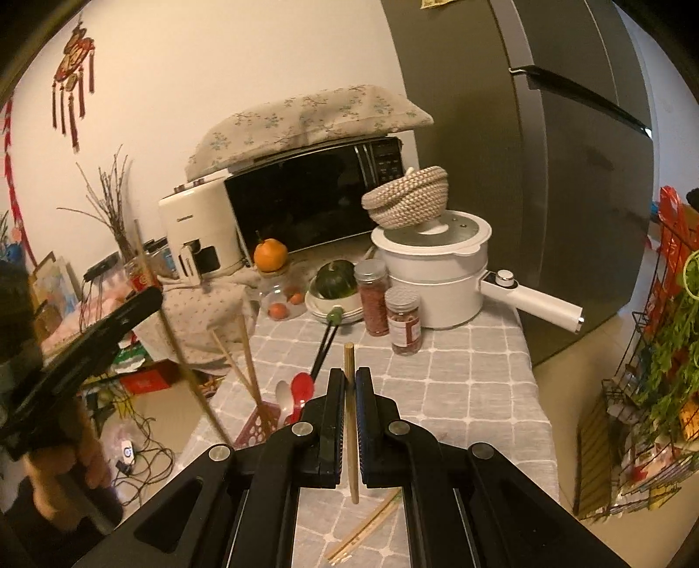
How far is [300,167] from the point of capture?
56.9 cm

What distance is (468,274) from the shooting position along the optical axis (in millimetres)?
433

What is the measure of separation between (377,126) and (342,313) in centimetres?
44.0

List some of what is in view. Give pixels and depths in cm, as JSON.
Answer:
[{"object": "red slotted utensil", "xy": [260, 421], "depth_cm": 31.8}, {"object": "white spoon", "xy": [283, 393], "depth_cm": 29.6}]

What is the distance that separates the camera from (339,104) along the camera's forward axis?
19.18 inches

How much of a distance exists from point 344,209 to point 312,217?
0.279 feet

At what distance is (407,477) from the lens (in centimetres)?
6.3

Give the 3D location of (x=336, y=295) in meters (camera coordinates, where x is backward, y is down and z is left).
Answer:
(-0.567, -0.024, 0.031)

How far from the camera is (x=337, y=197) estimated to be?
62.5 cm

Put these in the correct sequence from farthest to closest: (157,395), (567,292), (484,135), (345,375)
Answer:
1. (157,395)
2. (567,292)
3. (484,135)
4. (345,375)

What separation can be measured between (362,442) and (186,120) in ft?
3.563

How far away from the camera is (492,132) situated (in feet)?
1.501

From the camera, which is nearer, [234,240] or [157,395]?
[234,240]

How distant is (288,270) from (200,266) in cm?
30.0

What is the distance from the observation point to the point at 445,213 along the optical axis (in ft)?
1.703

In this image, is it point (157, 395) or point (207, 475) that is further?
point (157, 395)

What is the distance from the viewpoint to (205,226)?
646 millimetres

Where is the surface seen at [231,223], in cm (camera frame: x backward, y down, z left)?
(-71.3, -24.8, 35.3)
